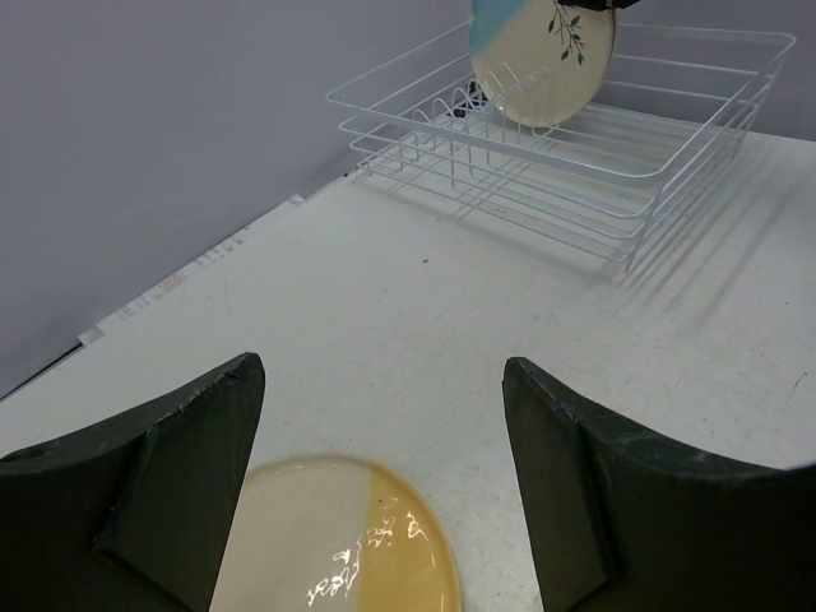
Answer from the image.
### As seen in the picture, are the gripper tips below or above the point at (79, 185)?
In the picture, the gripper tips are below the point at (79, 185).

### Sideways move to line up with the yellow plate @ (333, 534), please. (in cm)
I'd say 3.9 centimetres to the left.

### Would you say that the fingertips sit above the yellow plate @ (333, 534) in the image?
Yes.

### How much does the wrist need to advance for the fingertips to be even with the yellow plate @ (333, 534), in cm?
That'd be 1.5 centimetres.

